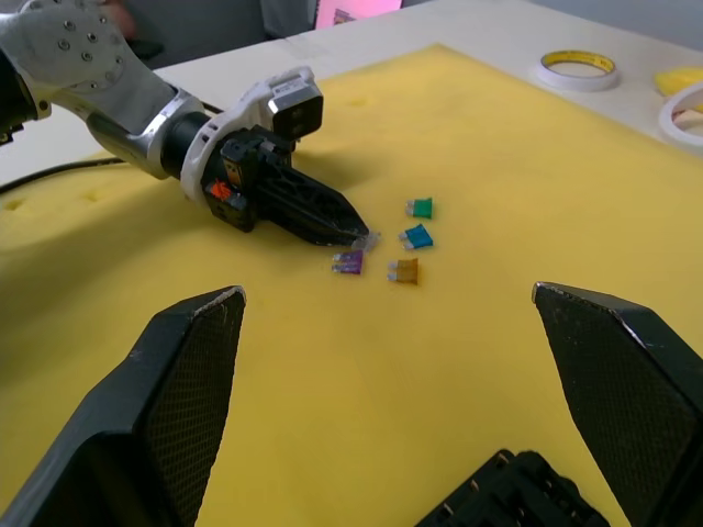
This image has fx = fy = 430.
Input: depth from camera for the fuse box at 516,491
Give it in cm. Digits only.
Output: 15.2
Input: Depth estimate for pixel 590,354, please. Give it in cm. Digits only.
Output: 8.1
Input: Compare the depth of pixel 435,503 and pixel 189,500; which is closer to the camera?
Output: pixel 189,500
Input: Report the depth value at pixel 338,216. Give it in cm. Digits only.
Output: 28.2
